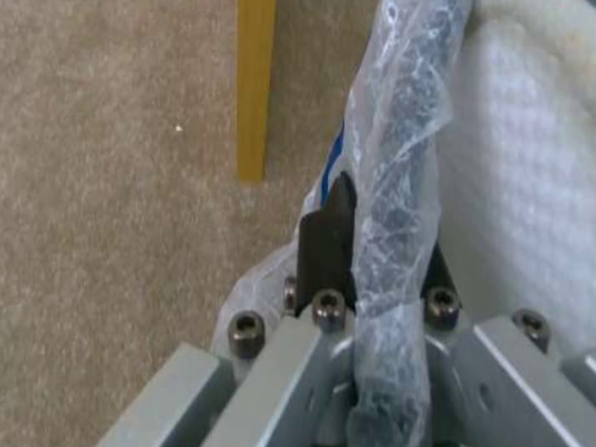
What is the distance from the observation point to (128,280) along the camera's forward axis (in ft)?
1.14

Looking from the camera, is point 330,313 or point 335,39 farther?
point 335,39

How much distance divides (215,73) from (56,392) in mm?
260

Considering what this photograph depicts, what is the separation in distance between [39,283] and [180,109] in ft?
0.55

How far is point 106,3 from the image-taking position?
1.483 feet

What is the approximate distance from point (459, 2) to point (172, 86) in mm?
359

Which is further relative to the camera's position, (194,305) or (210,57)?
(210,57)

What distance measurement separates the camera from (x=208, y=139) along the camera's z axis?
405 millimetres

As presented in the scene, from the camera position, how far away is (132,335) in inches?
13.02

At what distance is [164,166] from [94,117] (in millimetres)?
79

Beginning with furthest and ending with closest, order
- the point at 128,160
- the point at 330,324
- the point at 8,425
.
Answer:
the point at 128,160
the point at 8,425
the point at 330,324

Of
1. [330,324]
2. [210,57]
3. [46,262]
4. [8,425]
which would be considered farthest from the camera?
[210,57]

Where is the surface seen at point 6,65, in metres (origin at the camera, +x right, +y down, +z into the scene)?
(-0.280, -0.115, 0.409)

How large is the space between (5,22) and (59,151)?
0.14 m

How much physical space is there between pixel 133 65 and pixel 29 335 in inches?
8.40

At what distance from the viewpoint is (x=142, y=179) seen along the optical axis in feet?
1.25

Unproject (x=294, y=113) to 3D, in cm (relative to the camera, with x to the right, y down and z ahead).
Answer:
(-0.3, -8.5, 42.8)

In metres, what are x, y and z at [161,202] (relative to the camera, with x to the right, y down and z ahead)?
(-0.120, -0.014, 0.375)

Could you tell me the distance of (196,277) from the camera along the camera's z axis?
35.3 cm

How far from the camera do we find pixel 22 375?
312mm

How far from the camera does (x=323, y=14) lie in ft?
1.60

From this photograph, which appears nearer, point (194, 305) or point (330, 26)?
point (194, 305)

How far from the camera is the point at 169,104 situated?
1.356 feet
